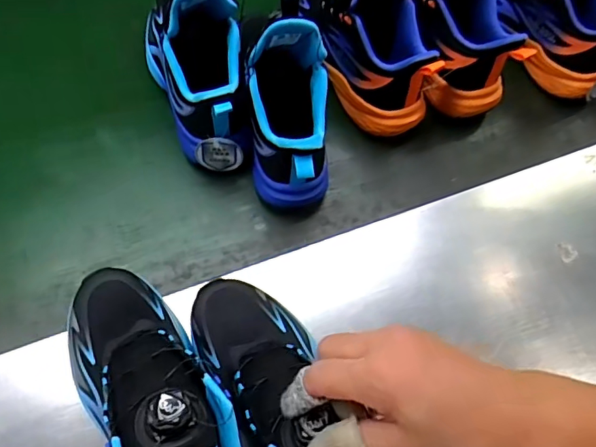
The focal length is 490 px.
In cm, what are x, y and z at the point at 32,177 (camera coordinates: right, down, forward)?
(-28.3, -4.9, 51.0)

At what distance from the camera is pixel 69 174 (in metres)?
0.52

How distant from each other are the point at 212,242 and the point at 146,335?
15.7 cm

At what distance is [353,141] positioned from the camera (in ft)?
1.95

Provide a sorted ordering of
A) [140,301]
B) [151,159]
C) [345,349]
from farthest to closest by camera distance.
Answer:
1. [151,159]
2. [140,301]
3. [345,349]

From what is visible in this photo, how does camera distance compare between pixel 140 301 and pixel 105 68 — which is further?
pixel 105 68

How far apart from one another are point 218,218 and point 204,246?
3.6cm

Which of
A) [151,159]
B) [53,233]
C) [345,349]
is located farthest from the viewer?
[151,159]

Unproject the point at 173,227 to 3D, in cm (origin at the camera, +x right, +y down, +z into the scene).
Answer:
(-13.0, 0.4, 50.8)

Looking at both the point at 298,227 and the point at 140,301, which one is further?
the point at 298,227

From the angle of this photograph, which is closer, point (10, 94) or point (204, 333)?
point (204, 333)

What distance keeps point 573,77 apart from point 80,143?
575mm

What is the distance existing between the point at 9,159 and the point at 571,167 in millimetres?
618

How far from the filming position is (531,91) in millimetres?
660

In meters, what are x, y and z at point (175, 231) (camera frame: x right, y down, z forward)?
(-0.127, 0.009, 0.505)

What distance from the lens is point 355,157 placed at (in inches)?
23.15

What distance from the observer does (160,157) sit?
544 millimetres

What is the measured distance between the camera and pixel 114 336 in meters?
0.37

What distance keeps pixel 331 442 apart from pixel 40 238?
363mm

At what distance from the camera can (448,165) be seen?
57.7cm

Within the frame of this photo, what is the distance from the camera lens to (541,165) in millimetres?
573

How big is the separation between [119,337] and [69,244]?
0.538ft

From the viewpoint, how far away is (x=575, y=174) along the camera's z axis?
1.863 feet
